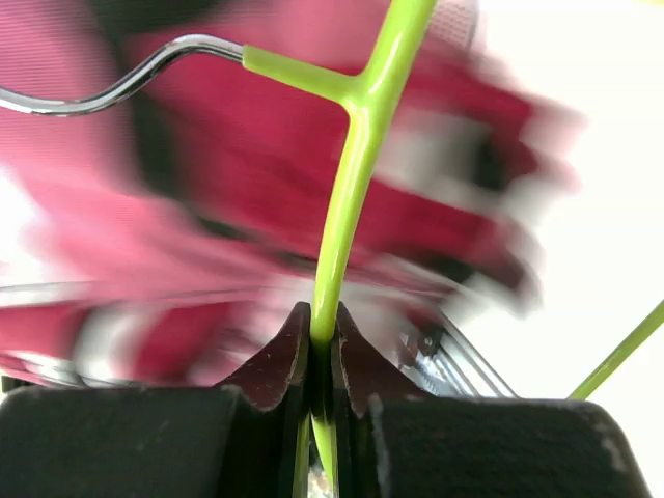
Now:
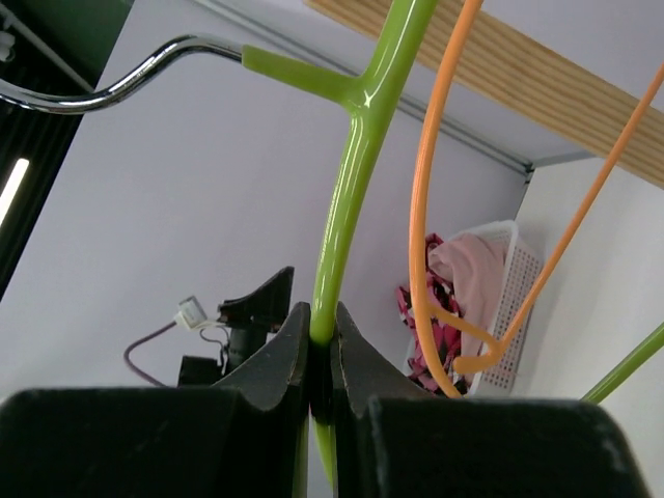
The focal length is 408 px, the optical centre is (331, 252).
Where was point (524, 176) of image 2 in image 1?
out of view
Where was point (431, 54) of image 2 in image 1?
out of view
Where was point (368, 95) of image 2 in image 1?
moved
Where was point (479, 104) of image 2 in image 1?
out of view
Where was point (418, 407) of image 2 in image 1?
on the gripper
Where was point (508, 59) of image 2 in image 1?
out of view
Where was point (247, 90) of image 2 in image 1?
out of view
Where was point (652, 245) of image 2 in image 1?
out of view
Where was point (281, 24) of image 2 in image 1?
out of view
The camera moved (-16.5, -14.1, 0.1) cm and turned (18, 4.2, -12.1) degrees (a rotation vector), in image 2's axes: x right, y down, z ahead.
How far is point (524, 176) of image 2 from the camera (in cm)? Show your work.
Match in image 1: out of view, so can't triangulate
Estimated depth ~ 100.4 cm
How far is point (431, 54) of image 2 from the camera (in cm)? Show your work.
Match in image 1: out of view, so can't triangulate
Estimated depth ~ 28.8 cm
